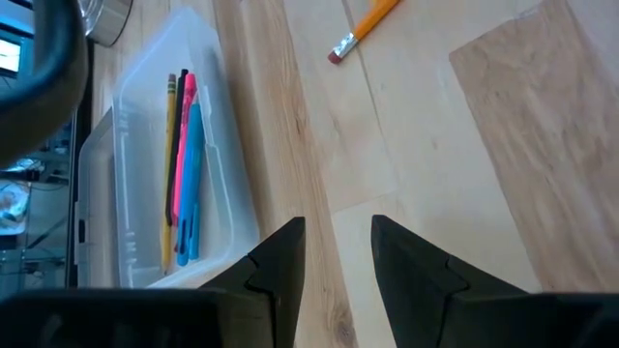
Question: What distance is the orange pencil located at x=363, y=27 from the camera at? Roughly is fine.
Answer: That's 18cm.

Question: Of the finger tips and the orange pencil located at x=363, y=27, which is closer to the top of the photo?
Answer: The orange pencil located at x=363, y=27 is nearer the top of the photo than the finger tips.

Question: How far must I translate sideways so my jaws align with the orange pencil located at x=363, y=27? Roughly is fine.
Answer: About 2cm right.

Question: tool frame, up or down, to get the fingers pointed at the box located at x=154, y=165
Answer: Shift down.

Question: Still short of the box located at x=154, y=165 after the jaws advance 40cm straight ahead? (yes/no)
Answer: No

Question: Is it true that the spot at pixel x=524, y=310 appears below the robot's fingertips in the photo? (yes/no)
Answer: Yes.

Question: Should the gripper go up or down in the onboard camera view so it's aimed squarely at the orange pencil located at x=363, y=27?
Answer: Up.

